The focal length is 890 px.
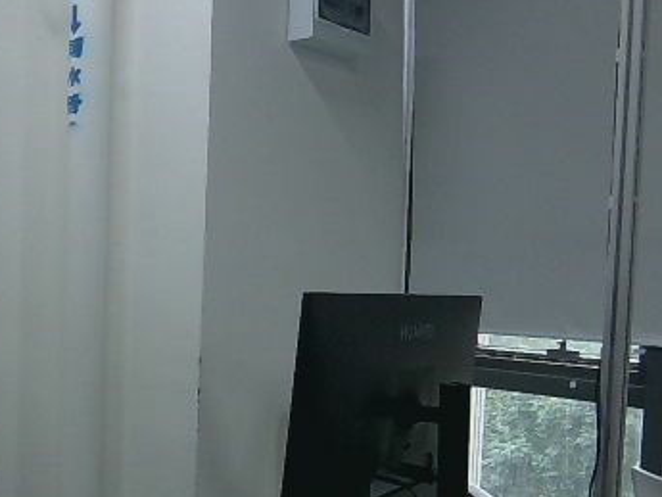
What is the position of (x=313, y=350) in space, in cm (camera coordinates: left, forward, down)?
(1.9, 97.0, 11.1)

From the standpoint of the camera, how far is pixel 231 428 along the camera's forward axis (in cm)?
242.5

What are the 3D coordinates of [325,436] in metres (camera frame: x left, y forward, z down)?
(0.006, 1.004, 0.215)

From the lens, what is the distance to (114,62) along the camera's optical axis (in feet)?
8.250

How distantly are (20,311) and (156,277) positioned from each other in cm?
48.5

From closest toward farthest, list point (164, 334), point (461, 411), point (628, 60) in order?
1. point (461, 411)
2. point (628, 60)
3. point (164, 334)

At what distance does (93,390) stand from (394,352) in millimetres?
1569

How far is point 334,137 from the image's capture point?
2.773 metres

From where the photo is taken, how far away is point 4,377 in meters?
2.553

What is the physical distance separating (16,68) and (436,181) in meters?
1.376

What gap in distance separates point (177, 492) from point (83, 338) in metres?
0.508

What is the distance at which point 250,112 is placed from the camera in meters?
2.477

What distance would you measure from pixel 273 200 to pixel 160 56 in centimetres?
49.6

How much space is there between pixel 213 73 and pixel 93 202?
492 mm

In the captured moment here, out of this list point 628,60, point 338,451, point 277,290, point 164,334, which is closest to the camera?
point 338,451

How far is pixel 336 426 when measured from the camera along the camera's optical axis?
1023 millimetres

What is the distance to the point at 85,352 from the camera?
8.087 feet

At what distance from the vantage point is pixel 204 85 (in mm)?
2360

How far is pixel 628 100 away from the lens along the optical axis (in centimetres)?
129.0

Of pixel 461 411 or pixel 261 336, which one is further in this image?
pixel 261 336

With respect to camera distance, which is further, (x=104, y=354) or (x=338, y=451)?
(x=104, y=354)

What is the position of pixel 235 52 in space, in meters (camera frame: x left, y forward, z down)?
(0.258, 2.428, -0.520)
